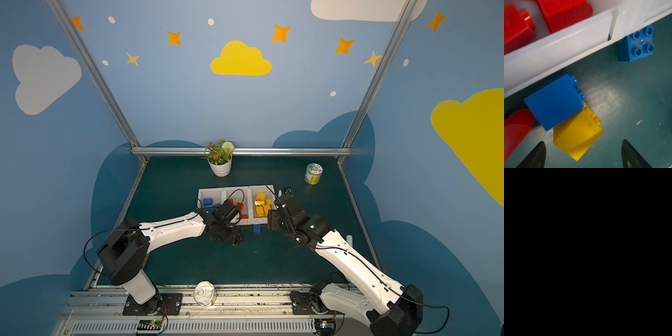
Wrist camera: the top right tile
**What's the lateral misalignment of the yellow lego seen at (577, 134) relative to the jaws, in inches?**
left: 0.2

